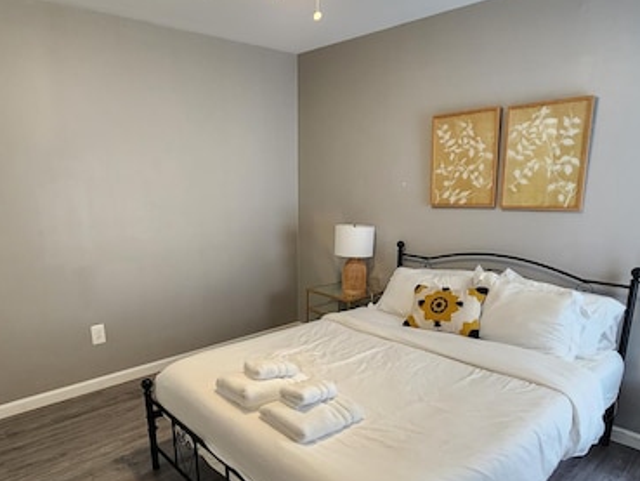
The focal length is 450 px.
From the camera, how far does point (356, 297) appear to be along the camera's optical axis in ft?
12.7

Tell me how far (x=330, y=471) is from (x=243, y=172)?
9.99ft

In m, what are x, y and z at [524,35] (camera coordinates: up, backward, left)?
(1.22, -3.06, -1.23)

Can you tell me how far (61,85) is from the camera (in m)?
2.98

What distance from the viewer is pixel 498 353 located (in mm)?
2408

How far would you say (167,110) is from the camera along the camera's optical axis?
352cm

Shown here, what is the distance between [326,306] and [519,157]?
2013 millimetres

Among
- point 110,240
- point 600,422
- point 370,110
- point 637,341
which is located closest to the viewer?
point 600,422

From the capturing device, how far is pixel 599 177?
281 centimetres

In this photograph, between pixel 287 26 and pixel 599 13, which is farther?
pixel 287 26

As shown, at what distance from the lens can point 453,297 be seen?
2.86 metres

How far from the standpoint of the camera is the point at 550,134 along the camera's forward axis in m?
2.95

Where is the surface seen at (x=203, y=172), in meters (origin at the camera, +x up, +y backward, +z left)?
(0.53, -3.77, 0.98)

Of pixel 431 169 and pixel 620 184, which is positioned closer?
pixel 620 184

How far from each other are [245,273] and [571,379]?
2.77m

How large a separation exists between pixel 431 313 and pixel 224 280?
6.31ft

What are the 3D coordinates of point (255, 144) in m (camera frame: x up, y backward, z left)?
(0.82, -4.14, 0.60)

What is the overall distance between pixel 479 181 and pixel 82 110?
2742 millimetres

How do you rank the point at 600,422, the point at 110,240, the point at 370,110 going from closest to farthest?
the point at 600,422, the point at 110,240, the point at 370,110

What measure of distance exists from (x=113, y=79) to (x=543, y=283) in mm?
3167

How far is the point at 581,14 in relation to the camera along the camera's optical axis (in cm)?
285

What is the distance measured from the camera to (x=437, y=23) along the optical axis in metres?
3.43

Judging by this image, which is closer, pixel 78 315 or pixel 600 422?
pixel 600 422
